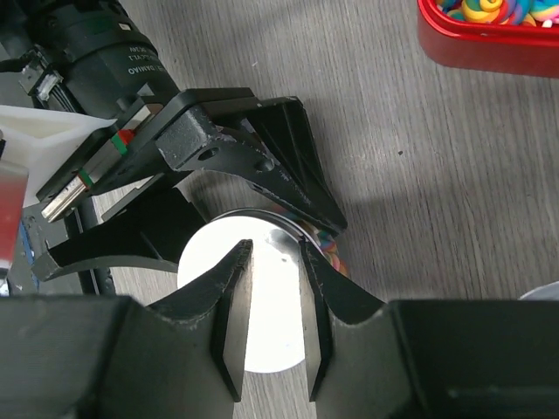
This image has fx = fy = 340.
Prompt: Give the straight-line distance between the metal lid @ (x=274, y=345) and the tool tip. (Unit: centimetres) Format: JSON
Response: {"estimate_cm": 4.9}

